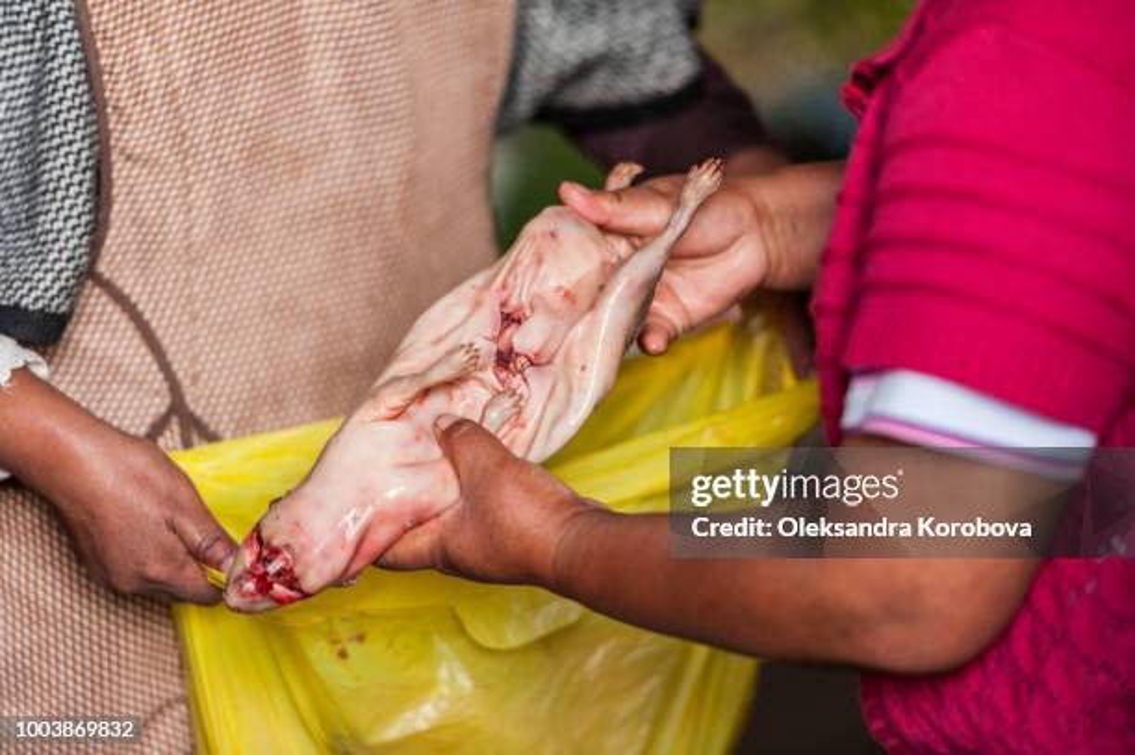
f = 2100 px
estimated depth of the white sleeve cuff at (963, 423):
1.05 m.
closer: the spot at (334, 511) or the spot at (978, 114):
The spot at (978, 114).
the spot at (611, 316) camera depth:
1.32 m.
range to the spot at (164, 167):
1.42 m.
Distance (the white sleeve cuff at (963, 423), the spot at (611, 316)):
0.33 m.
